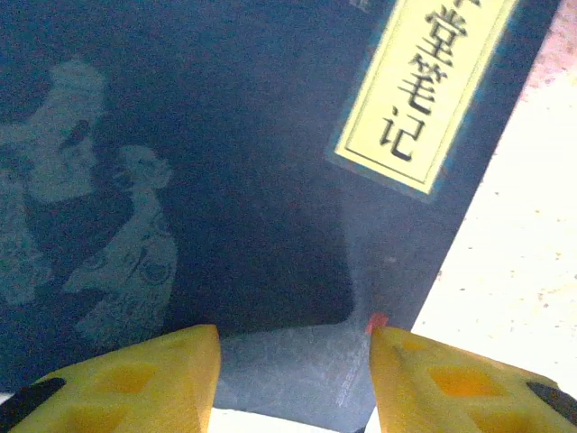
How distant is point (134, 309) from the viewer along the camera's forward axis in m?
0.085

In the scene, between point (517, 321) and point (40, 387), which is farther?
point (517, 321)

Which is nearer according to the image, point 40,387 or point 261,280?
point 40,387

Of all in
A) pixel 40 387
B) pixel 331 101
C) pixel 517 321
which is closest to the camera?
pixel 40 387

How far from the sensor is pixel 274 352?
0.098 m

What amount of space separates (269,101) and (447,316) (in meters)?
0.102

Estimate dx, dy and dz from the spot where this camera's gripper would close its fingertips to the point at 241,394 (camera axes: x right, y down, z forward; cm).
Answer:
(-1.5, 1.6, 0.6)

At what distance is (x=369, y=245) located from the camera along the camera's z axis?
0.097 meters

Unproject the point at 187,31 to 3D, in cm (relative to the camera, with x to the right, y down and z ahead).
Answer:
(-2.1, -3.9, 7.3)

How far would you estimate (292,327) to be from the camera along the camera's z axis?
97 millimetres

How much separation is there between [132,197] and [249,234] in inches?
1.12

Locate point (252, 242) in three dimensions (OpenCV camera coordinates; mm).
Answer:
(-9, 7, 88)

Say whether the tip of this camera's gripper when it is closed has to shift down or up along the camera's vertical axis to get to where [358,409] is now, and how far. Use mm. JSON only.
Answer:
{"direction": "down", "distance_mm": 28}

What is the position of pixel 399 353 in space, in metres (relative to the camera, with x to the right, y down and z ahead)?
(0.023, 0.029, 0.073)

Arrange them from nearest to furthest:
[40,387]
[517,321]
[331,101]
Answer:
1. [40,387]
2. [331,101]
3. [517,321]

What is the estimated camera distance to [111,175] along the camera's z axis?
7.6 cm

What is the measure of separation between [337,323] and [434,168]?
0.051 m

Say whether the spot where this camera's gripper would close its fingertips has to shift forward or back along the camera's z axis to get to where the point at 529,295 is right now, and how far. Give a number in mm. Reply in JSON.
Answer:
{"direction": "forward", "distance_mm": 49}

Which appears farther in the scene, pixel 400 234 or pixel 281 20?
pixel 400 234

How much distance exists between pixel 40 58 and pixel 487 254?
5.68 inches

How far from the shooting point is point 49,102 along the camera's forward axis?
0.230ft

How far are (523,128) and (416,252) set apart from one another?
64 millimetres

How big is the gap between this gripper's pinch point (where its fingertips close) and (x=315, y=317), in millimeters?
10

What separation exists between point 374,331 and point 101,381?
61 mm

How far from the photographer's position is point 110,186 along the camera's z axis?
77 mm

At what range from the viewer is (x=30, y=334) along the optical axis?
0.080m

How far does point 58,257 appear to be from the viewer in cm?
7.8
